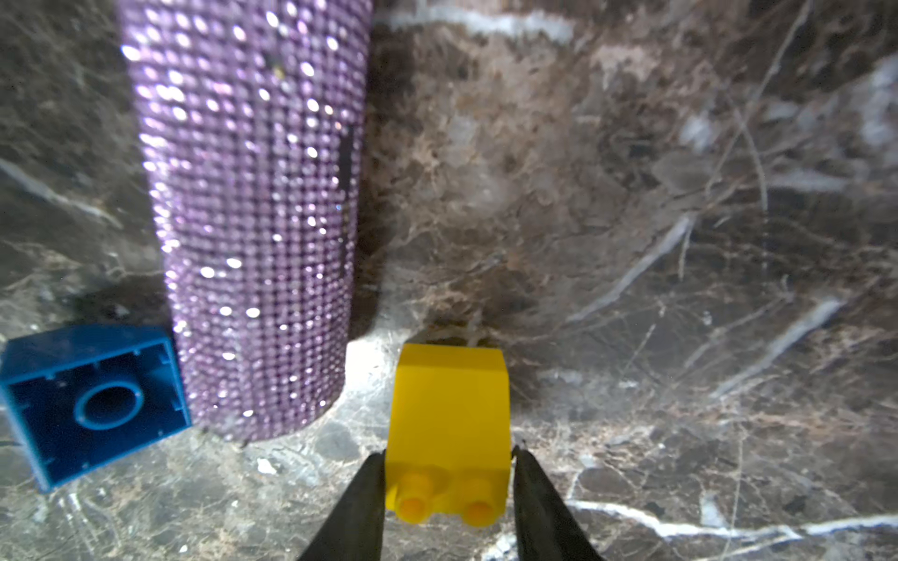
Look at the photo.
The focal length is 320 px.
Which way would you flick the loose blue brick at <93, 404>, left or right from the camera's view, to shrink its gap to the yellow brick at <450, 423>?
Right.
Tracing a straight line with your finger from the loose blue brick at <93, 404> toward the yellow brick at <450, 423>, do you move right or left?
Right.
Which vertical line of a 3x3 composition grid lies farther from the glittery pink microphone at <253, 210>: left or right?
Right.
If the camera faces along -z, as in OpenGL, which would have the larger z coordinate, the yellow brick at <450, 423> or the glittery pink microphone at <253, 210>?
The glittery pink microphone.
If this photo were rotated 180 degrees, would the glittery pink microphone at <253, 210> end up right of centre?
Yes.
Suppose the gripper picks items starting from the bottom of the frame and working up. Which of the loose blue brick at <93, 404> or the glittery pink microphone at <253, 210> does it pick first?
The loose blue brick.
